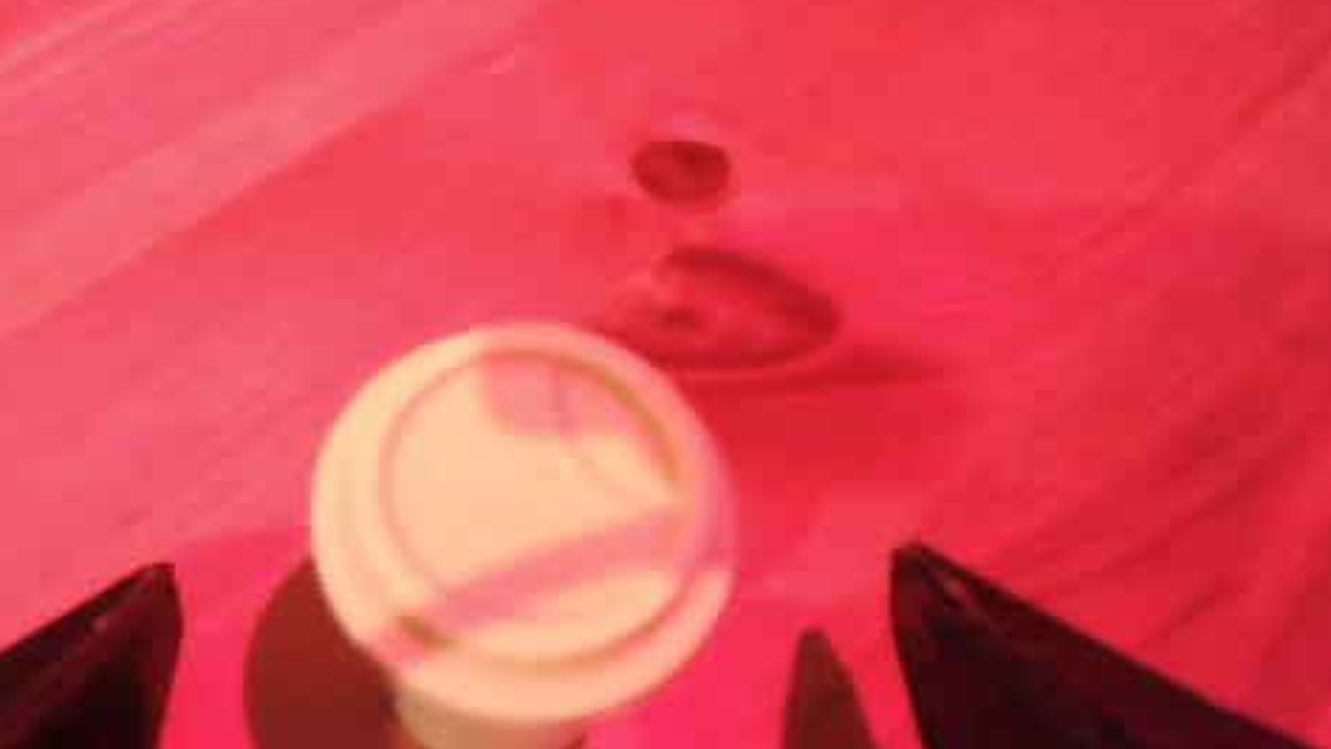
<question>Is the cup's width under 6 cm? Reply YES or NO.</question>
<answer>YES</answer>
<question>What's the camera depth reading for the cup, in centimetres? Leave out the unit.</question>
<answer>10</answer>
